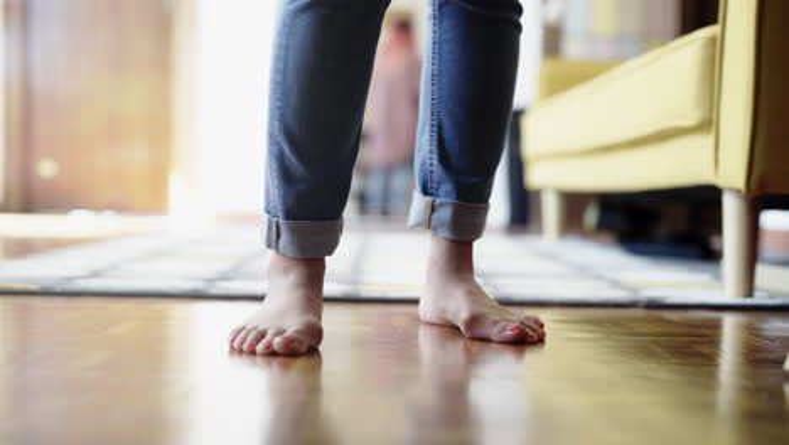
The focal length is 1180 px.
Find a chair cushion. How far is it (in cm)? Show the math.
Position in the image: (631, 101)
Opposite edges: (525, 147), (713, 66)
Apparent size = sqrt((713 - 525)**2 + (147 - 66)**2) = 205 px
Real size ~ 49.9 cm
Depth = focal length * real size / apparent size = 1180 * 49.9 / 205 = 287.2 cm
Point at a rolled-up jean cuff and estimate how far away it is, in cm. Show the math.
Position in the image: (302, 236)
Opposite edges: (263, 235), (339, 238)
Apparent size = sqrt((339 - 263)**2 + (238 - 235)**2) = 76 px
Real size ~ 11.3 cm
Depth = focal length * real size / apparent size = 1180 * 11.3 / 76 = 175.4 cm
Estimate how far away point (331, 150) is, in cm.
172.1
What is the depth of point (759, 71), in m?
2.24
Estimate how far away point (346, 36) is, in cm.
170.8
